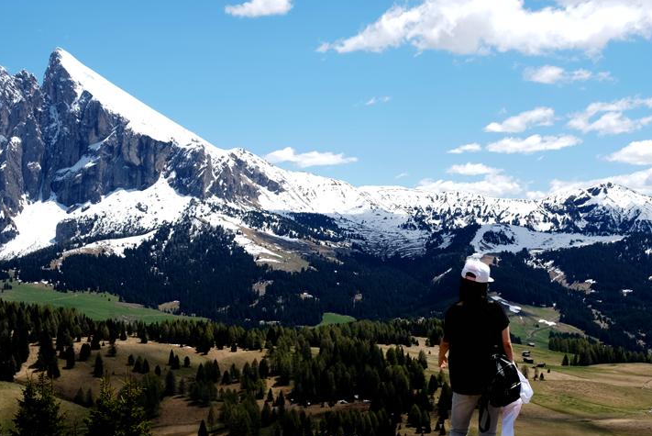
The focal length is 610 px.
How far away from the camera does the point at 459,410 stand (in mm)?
13279

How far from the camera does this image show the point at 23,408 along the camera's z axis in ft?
180

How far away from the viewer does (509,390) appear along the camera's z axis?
12793 mm

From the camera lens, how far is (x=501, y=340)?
1283cm

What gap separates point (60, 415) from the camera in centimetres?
5674

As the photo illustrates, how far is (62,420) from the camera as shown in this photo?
56638mm

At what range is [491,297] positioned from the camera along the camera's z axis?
13.6 meters

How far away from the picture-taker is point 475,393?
42.5 ft

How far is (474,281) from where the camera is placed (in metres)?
12.7
